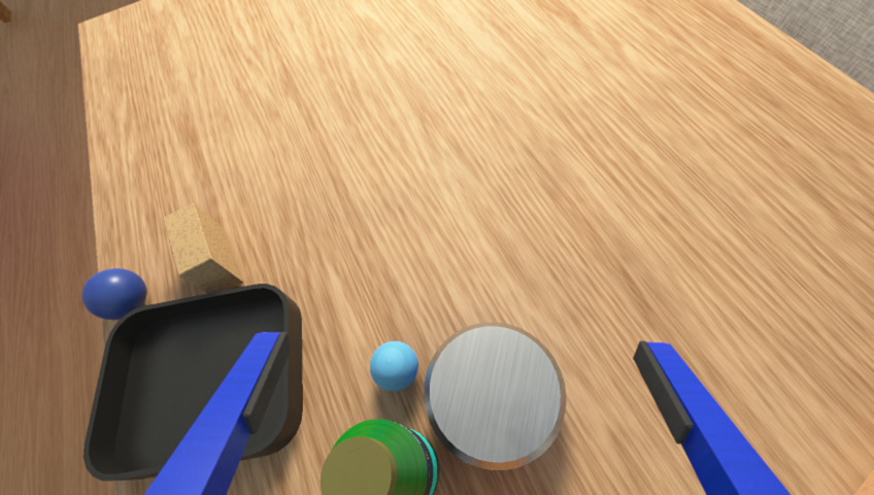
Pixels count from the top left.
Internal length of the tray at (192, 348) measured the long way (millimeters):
128 mm
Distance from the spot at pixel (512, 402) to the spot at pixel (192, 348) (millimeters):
239 mm
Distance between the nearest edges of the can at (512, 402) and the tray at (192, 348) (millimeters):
88 mm
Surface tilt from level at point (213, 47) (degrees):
0°
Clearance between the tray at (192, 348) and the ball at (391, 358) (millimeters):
53 mm
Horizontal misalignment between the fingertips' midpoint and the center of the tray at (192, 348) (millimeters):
191 mm
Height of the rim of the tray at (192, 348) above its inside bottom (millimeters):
21 mm
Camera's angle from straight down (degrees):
28°
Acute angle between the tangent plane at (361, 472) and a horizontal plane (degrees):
0°
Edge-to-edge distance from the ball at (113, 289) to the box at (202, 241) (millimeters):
41 mm
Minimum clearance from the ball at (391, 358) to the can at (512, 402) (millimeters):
9 mm
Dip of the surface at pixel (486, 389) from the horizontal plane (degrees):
0°
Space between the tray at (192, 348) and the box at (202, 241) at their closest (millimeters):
7 mm
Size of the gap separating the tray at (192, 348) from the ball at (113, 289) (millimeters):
7 mm
